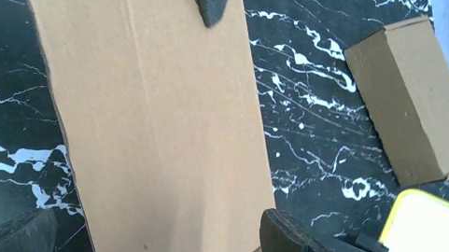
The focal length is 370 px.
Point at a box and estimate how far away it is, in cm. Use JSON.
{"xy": [407, 85], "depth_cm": 39.9}
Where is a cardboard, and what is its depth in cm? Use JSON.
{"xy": [156, 99], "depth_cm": 17.3}
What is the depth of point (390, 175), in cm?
43.5
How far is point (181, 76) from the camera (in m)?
0.18
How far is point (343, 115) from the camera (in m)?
0.42
